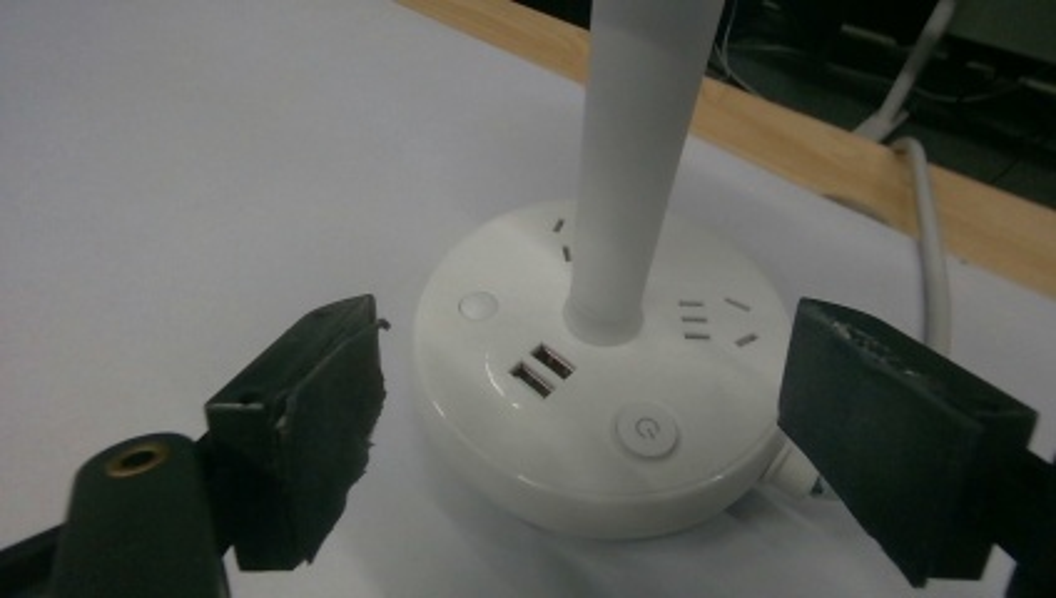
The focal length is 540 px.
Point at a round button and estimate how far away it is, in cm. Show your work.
Position in the image: (646, 429)
Edge pixels: (616, 431), (676, 431)
Apparent size = 676 - 616 = 60 px
True size: about 1.6 cm
Distance = focal length * true size / apparent size = 540 * 1.6 / 60 = 14.4 cm
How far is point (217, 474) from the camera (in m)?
0.066
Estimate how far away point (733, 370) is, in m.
0.153
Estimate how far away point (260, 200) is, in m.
0.248
